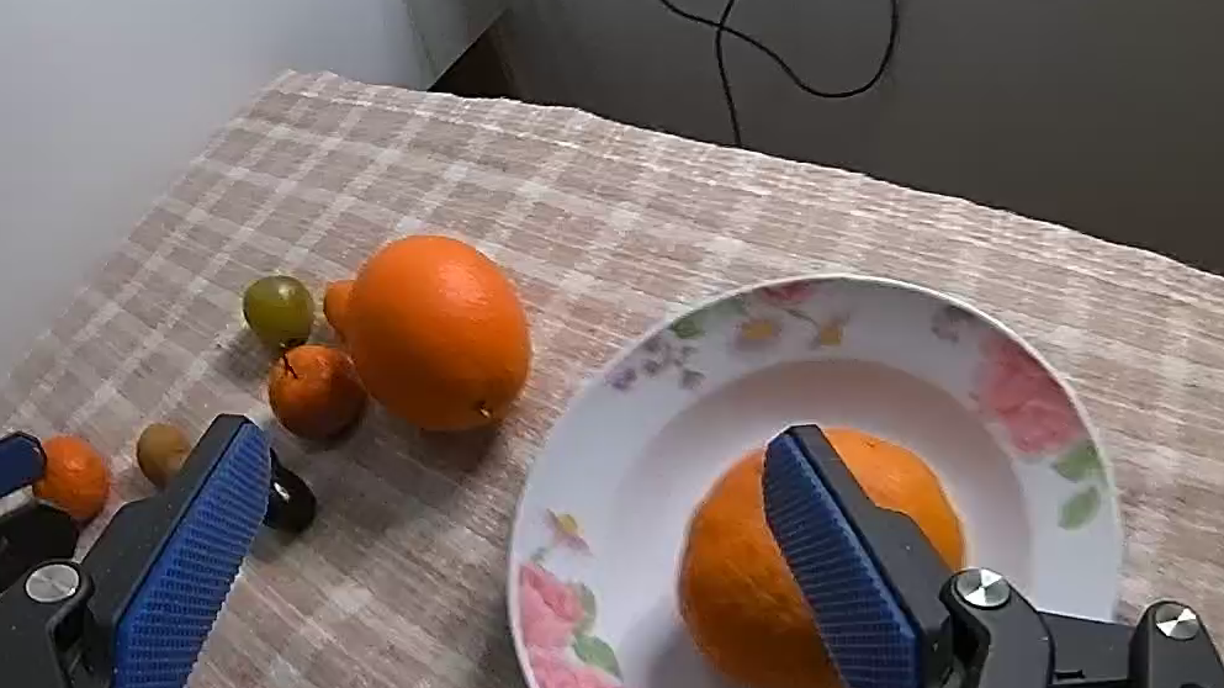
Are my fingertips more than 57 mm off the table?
Yes.

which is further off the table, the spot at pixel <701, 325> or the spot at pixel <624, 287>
The spot at pixel <701, 325>.

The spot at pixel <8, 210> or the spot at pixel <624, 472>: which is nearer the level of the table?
The spot at pixel <624, 472>.

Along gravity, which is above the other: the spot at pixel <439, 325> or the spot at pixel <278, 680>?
The spot at pixel <439, 325>.

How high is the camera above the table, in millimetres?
About 238 mm.

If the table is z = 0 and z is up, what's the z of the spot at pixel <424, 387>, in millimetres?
About 42 mm.

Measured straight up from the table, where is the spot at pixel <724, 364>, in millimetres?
About 22 mm.

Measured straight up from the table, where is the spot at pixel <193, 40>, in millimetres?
About 57 mm.

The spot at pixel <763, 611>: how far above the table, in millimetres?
About 59 mm.

